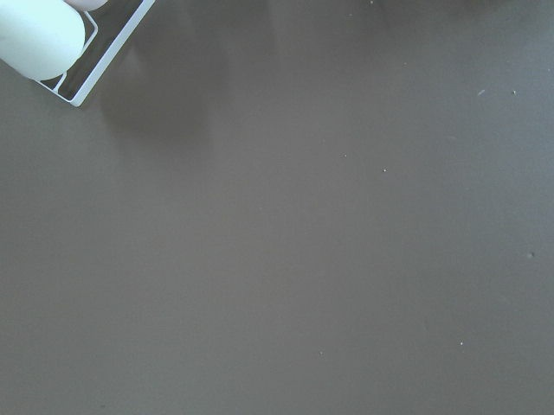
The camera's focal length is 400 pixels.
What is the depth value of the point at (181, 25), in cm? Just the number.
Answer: 44
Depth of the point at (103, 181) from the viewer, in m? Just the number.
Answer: 0.43
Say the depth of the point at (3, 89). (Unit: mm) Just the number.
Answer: 448
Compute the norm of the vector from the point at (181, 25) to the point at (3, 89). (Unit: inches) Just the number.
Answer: 8
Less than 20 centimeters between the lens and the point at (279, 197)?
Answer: no
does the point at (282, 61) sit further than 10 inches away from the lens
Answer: yes
